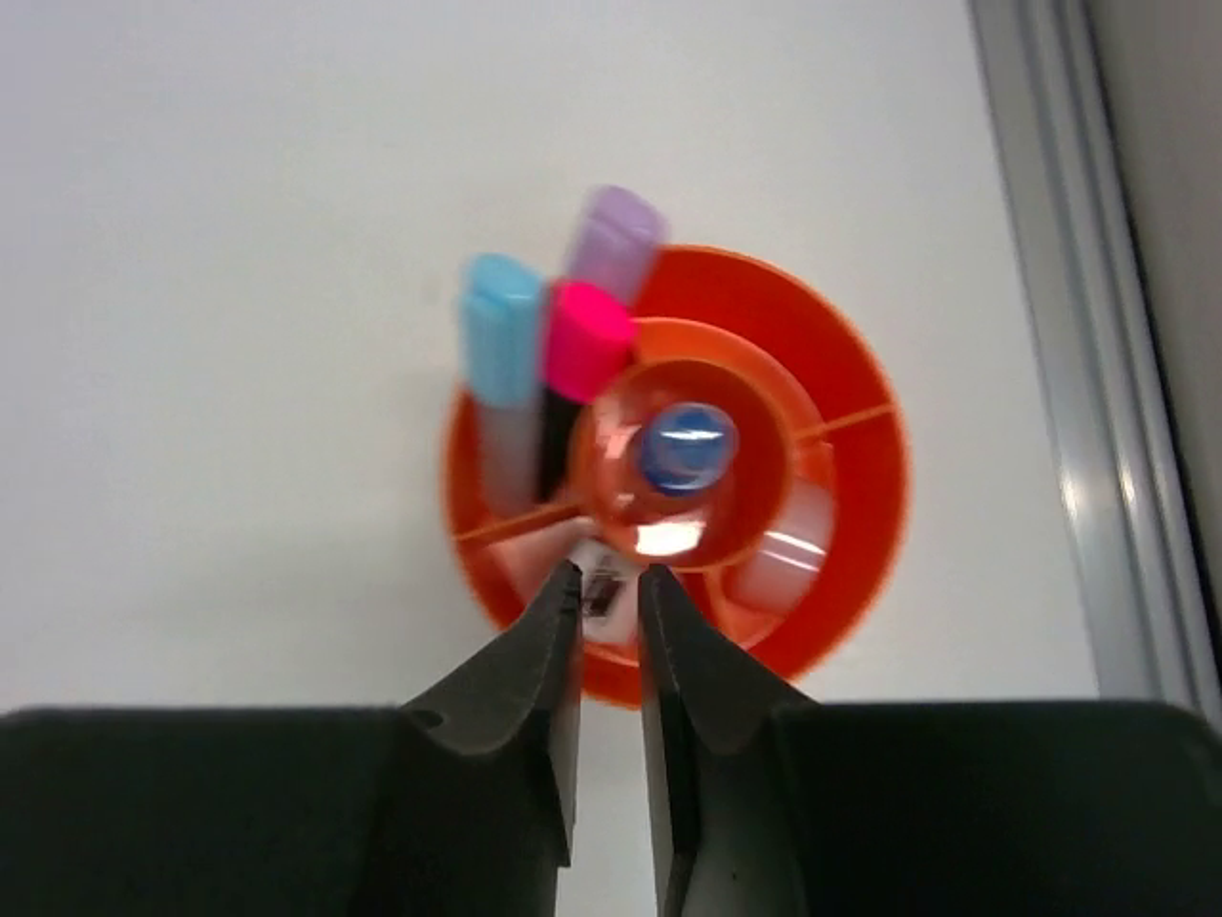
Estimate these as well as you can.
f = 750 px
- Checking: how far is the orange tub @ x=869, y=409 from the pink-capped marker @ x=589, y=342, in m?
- 0.102 m
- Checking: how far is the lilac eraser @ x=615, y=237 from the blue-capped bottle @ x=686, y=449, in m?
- 0.071 m
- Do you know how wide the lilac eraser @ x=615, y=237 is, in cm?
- 2.3 cm
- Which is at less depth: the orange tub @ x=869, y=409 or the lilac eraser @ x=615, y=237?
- The lilac eraser
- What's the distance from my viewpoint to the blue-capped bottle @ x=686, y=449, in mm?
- 172 mm
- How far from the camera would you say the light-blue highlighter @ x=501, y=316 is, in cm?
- 20.0 cm
